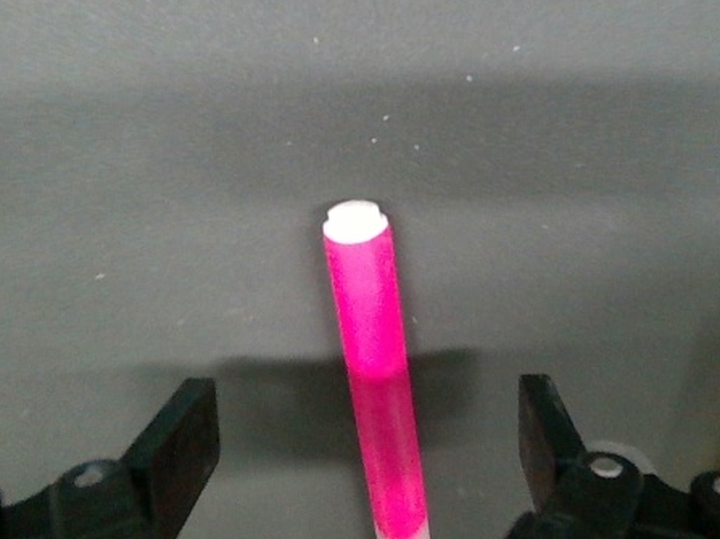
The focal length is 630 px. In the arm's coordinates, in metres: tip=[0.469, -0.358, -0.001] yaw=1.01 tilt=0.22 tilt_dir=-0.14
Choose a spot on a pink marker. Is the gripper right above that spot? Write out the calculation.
Pink marker: pixel (374, 362)
Going straight down, the gripper lands at: (370, 426)
Gap right in the image ≈ 0.002 m
Gap up in the image ≈ 0.021 m
Image right, in the arm's axes = (cos(yaw), sin(yaw)) = (cos(1.01), sin(1.01)) = (0.532, 0.847)
Image up, in the arm's axes = (-sin(yaw), cos(yaw)) = (-0.847, 0.532)
Move = gap right × image right + gap up × image up = 0.002 × (0.532, 0.847) + 0.021 × (-0.847, 0.532) = (-0.017, 0.013) m
Goal = tip + move = (0.469, -0.358) + (-0.017, 0.013) = (0.452, -0.345) m
Length of the move = √((-0.017)² + 0.013²) = 0.021 m
Lined up (within 0.02 m)? 0.021 ≥ 0.02, so no
